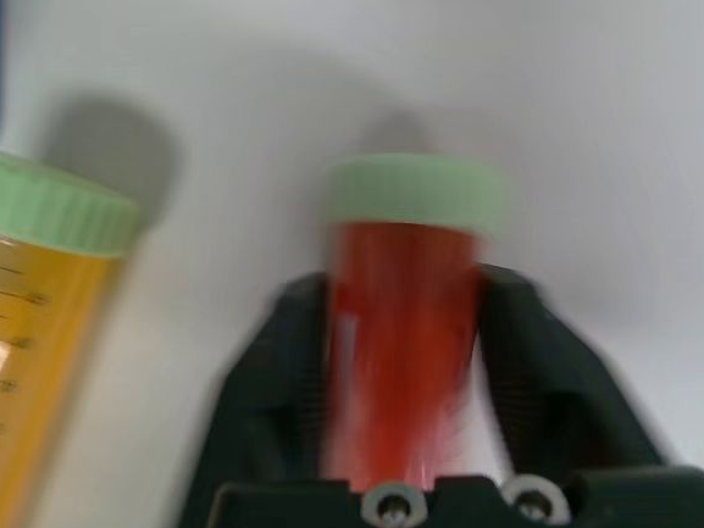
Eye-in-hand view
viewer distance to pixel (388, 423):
0.092 meters
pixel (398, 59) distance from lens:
0.106 meters
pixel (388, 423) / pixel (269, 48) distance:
0.085 meters
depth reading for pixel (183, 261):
0.110 meters
